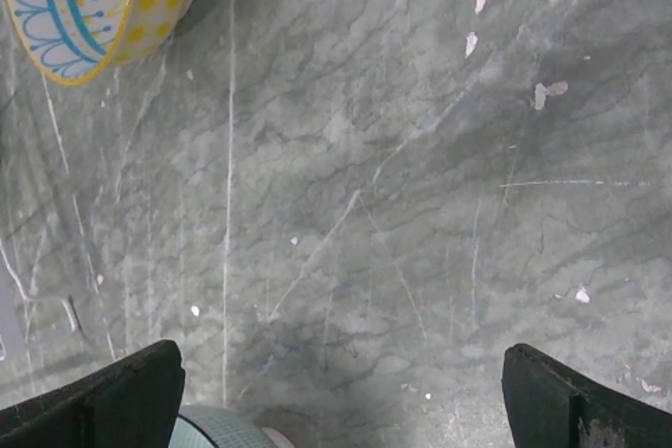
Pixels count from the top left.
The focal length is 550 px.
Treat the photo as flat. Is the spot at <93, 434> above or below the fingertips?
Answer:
Below
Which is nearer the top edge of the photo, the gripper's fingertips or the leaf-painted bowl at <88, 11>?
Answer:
The leaf-painted bowl at <88, 11>
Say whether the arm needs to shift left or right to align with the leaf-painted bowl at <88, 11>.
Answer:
Left
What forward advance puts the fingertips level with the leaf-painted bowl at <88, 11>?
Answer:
21.3 centimeters
